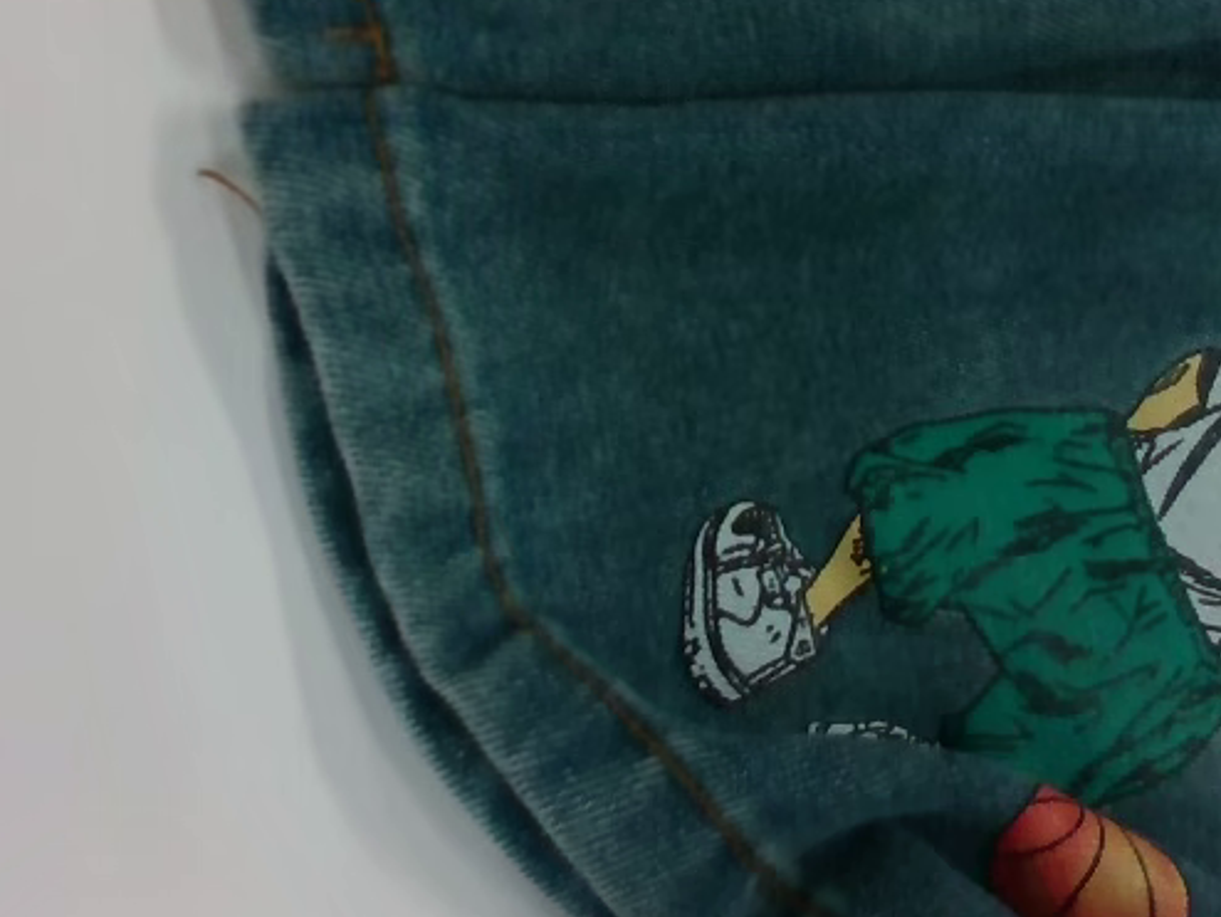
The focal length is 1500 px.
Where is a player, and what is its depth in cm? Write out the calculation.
Pixel: (1204, 547)
Endpoints: (1057, 411), (1156, 779)
Size in pixels = √((1156 - 1057)² + (779 - 411)²) = 381 px
Real size ≈ 5.6 cm
Depth = focal length × real size / size in pixels = 1500 × 5.6 / 381 = 22.0 cm
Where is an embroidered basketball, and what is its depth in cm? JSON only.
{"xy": [1088, 883], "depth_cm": 19.2}
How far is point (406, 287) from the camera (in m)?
0.182
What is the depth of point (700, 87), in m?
0.196
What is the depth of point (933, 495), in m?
0.215
